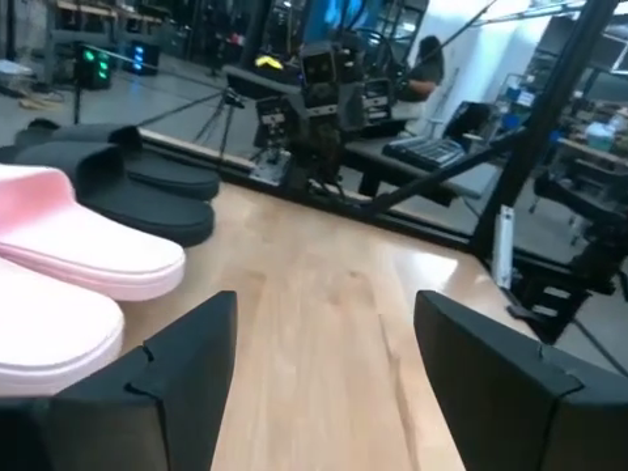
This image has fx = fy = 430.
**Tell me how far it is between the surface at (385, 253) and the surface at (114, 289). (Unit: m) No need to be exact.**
0.47m.

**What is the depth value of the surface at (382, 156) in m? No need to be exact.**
1.08m.

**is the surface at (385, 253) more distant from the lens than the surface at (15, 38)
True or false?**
False.

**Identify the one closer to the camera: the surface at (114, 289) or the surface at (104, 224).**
The surface at (114, 289).

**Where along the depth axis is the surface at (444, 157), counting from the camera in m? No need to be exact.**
1.11m.

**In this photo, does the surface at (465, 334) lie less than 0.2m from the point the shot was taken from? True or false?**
True.

